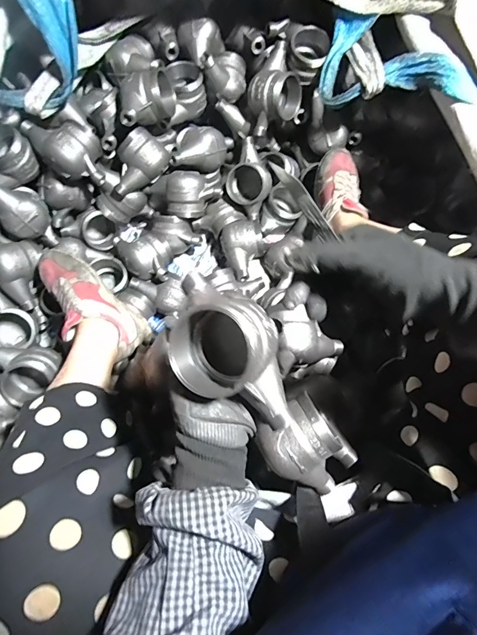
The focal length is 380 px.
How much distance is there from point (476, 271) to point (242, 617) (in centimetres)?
30.7

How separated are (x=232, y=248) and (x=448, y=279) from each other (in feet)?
1.713

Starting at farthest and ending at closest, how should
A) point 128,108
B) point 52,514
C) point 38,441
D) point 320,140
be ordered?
point 320,140, point 128,108, point 38,441, point 52,514

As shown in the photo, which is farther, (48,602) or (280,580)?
(280,580)

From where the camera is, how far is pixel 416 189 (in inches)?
31.42

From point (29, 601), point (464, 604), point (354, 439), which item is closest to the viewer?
point (464, 604)

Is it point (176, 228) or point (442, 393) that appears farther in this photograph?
point (176, 228)

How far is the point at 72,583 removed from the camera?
0.314 meters

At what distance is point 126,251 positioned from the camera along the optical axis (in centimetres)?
73.7

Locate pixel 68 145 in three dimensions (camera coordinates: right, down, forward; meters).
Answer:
(-0.290, -0.295, 0.645)

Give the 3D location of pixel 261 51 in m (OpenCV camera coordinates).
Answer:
(0.046, -0.525, 0.744)

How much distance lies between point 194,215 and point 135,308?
225mm

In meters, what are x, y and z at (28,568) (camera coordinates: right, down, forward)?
(-0.172, 0.206, 0.309)

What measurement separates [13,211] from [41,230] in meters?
0.054

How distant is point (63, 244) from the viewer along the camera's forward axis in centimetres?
76.9

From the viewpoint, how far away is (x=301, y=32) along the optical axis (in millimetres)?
710

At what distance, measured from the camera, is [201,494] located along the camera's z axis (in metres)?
0.294

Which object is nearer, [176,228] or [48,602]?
[48,602]

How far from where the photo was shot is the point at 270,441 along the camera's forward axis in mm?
423

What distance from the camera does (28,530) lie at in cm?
32.6

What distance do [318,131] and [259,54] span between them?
0.623 ft

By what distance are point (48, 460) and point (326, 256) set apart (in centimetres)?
34.1

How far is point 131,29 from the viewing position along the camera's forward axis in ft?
2.444
